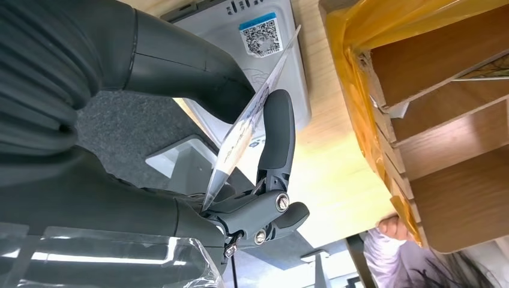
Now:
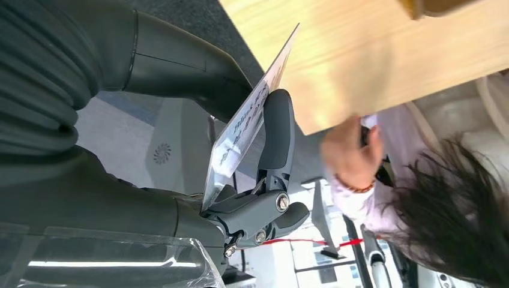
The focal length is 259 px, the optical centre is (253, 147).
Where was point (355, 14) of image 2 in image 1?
[360, 173]
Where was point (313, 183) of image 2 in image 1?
[313, 256]
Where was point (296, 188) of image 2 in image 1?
[295, 262]
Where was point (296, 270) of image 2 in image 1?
out of view
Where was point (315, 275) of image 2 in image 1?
out of view
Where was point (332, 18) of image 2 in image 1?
[341, 177]
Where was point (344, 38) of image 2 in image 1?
[351, 187]
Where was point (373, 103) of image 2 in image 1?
[377, 220]
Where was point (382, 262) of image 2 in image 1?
out of view
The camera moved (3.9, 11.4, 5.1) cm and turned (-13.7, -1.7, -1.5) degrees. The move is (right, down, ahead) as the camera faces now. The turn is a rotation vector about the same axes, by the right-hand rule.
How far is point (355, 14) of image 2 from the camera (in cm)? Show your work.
Match in image 1: (360, 173)
Lens distortion: small
Corrected for the turn = (360, 173) rotated by (13.7, 1.7, 1.5) degrees = (370, 114)
Parallax in y = 114 - 14 = 100 px
Pixels from centre = 114 - 147 = -33 px
Depth = (focal length × move down - pixels from centre × move ahead) / parallax = (259 × 11.4 - (-33) × 5.1) / 100 = (2952.6 - (-168.3)) / 100 = 3120.9 / 100 = 31.2 cm
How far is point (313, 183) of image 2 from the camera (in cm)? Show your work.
Match in image 1: (313, 256)
Lens distortion: small
Corrected for the turn = (313, 256) rotated by (13.7, 1.7, 1.5) degrees = (315, 191)
Parallax in y = 191 - 183 = 8 px, too small to triangulate
Depth ≈ 347.6 cm
